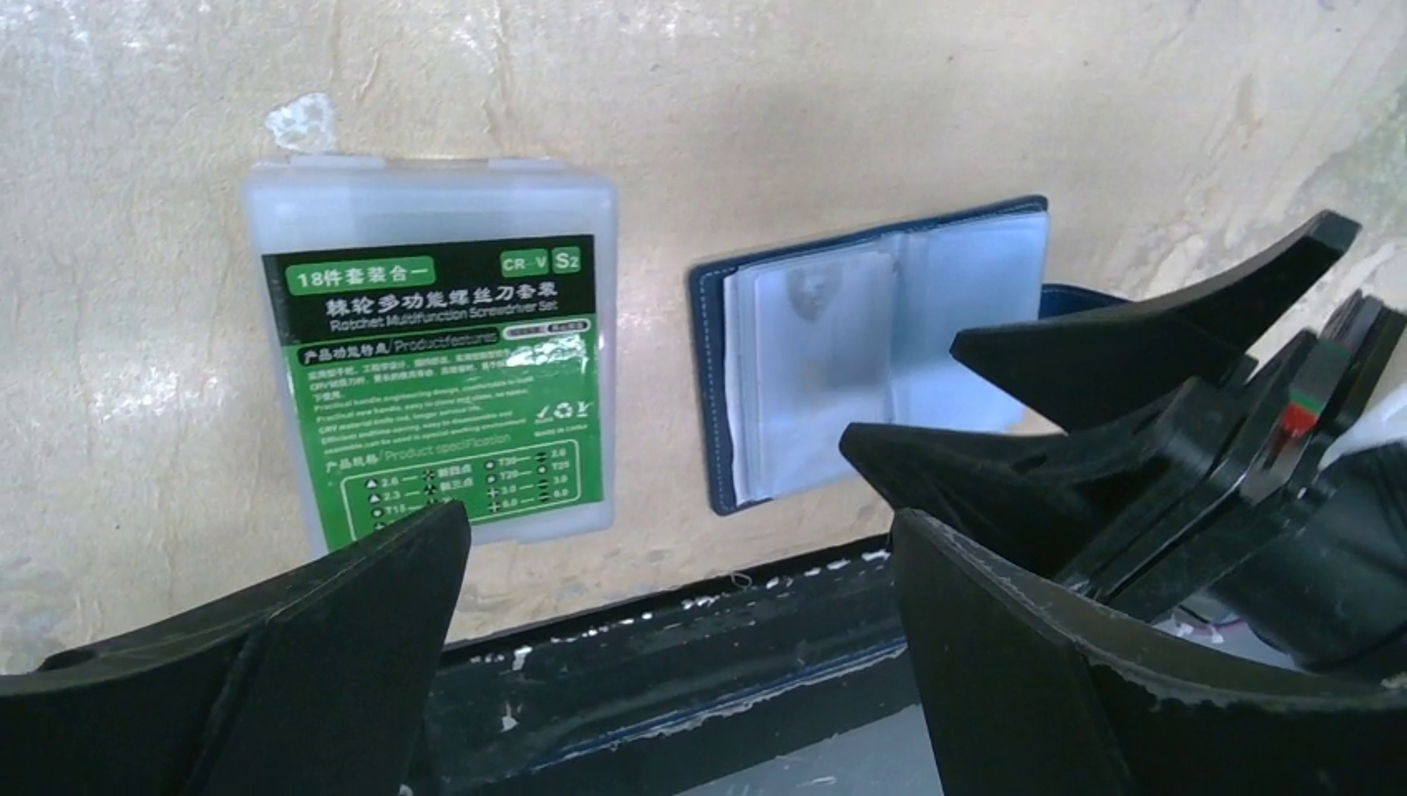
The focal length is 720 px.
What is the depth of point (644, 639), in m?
0.297
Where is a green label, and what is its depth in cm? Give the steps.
Pixel: (442, 365)
Edges: (294, 402), (597, 382)
Apparent size = √((597 − 294)² + (402 − 382)²) = 304 px
Physical size ≈ 7.4 cm
Distance = focal length × physical size ÷ apparent size = 720 × 7.4 ÷ 304 = 17.5 cm
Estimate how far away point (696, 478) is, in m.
0.279
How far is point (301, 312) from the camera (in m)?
0.160
